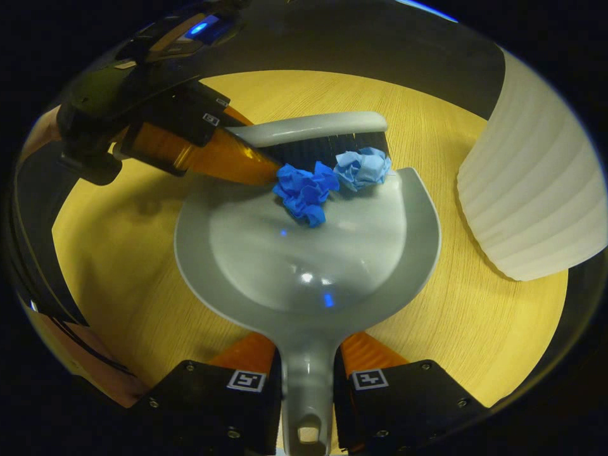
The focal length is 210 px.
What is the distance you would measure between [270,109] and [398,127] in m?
0.277

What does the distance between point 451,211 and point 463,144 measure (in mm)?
240

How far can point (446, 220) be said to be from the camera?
237 millimetres

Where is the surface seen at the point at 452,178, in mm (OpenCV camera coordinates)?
(252, -98, 267)

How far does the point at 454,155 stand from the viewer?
29.0 centimetres

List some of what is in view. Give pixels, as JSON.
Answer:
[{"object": "broom", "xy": [311, 128]}, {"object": "pale blue ball", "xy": [363, 167]}, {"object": "dark blue ball", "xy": [304, 192]}, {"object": "dustpan", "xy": [304, 266]}]

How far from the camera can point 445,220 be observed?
0.237 meters

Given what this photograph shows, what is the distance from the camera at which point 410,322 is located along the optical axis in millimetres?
187

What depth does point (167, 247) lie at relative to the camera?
25.3 centimetres

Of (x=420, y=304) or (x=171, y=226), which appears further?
(x=171, y=226)

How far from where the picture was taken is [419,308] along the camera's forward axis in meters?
0.193

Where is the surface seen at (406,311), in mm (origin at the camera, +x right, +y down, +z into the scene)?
(119, 109, 193)

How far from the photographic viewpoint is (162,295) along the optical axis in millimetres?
222

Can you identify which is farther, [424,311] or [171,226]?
[171,226]

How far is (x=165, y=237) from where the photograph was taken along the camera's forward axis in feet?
0.851

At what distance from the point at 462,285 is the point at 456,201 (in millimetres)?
147

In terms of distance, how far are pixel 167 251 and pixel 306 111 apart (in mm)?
393
